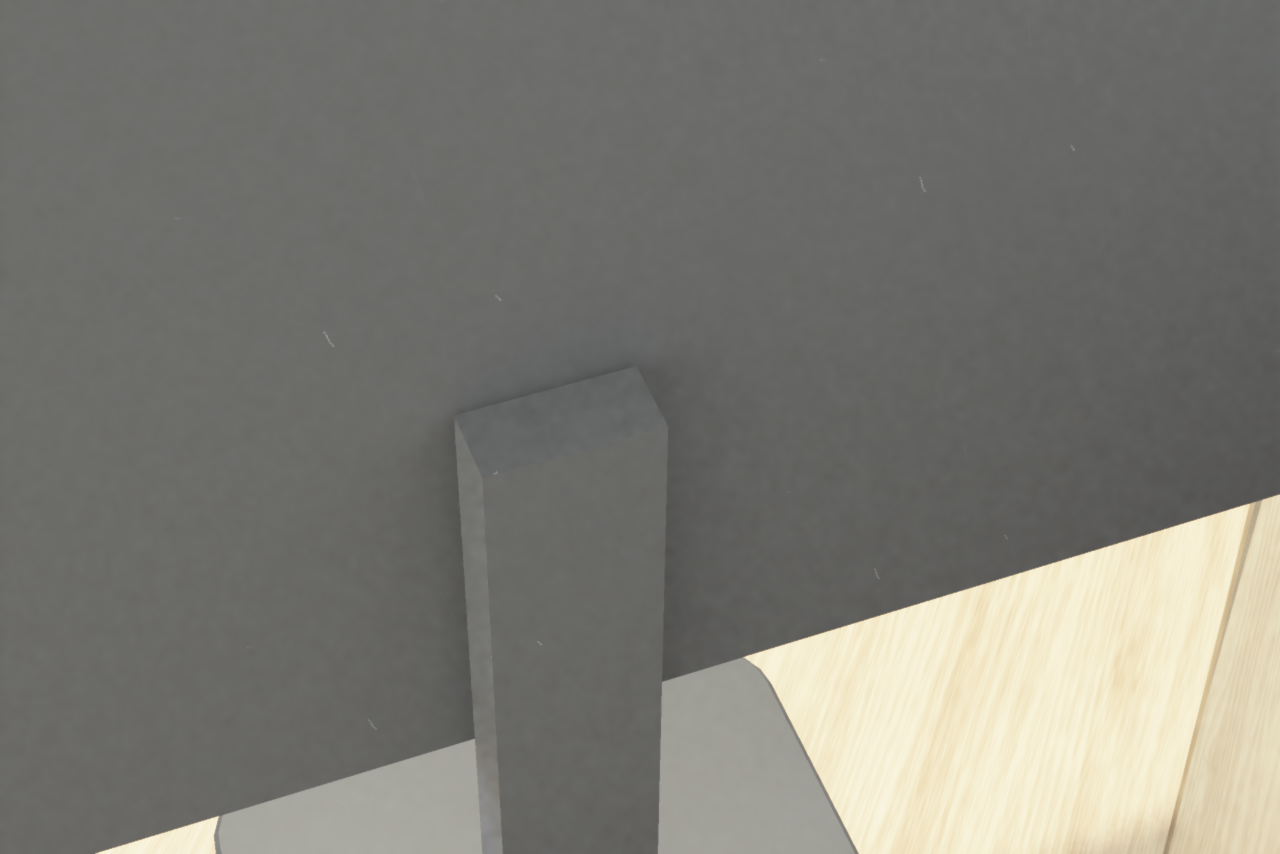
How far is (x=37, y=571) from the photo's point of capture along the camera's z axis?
0.735m

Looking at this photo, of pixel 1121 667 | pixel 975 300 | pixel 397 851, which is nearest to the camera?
pixel 975 300

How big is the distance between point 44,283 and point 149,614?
5.39 inches

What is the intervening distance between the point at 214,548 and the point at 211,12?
188mm

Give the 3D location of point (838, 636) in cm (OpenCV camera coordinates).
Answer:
(7.8, 8.3, 105.1)

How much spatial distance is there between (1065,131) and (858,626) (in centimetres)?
33.8

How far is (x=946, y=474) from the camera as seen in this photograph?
85.8cm

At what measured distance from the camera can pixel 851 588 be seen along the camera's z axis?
0.885m

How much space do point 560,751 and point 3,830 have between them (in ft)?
0.567

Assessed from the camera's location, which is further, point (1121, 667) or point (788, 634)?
point (1121, 667)

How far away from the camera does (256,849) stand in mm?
970

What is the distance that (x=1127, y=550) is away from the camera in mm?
1082

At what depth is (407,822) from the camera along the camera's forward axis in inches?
38.53

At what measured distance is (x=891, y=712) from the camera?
1.026m

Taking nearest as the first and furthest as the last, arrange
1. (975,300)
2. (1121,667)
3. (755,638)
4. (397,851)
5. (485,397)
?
(485,397), (975,300), (755,638), (397,851), (1121,667)

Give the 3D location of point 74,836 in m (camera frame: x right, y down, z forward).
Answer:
(-0.176, 0.127, 0.826)

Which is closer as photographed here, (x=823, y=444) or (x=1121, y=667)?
(x=823, y=444)

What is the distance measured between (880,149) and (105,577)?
0.247 metres

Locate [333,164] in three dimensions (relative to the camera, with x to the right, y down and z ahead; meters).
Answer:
(-0.077, -0.066, 0.668)

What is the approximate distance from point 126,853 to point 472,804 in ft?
0.422

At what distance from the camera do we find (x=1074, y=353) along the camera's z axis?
83.7 centimetres

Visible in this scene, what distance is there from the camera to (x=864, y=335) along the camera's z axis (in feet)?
2.602
